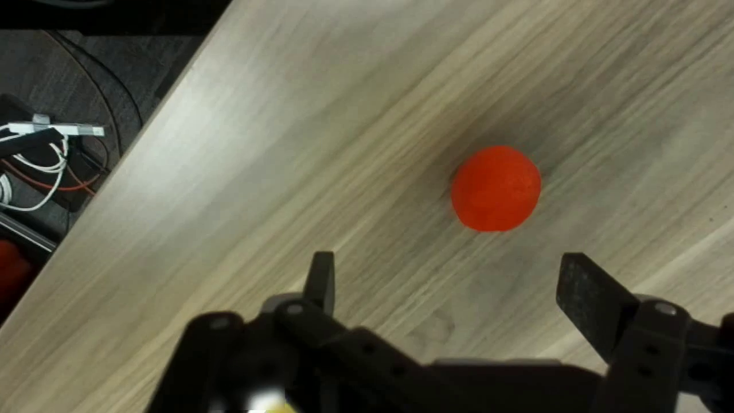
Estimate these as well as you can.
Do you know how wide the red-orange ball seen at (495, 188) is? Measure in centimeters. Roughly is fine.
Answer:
4 cm
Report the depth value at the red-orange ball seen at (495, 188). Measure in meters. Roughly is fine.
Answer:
0.20 m
